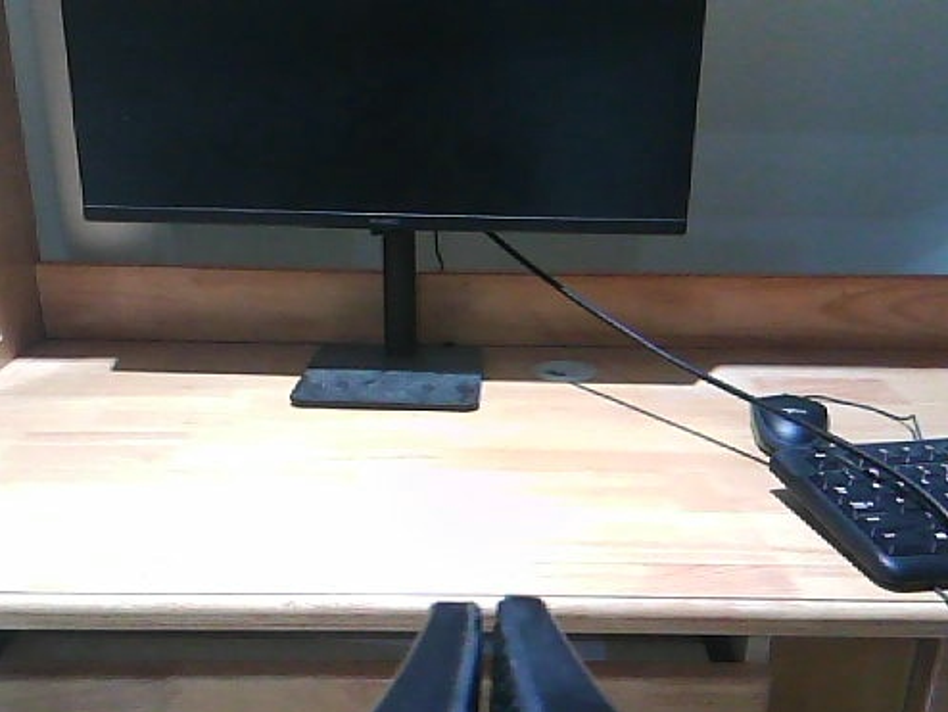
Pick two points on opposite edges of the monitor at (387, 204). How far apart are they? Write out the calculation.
Physical size ≈ 52.3 cm
Edge pixels: (83, 204), (687, 204)
Size in the image = 687 - 83 = 604 px
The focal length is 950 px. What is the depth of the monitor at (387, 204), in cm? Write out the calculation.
Depth = focal length * physical size / size in the image = 950 * 52.3 / 604 = 82.3 cm
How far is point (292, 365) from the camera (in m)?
0.95
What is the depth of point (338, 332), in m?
1.02
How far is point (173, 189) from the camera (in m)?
0.85
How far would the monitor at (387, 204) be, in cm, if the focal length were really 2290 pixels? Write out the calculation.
Depth = focal length * physical size / size in the image = 2290 * 52.3 / 604 = 198.3 cm
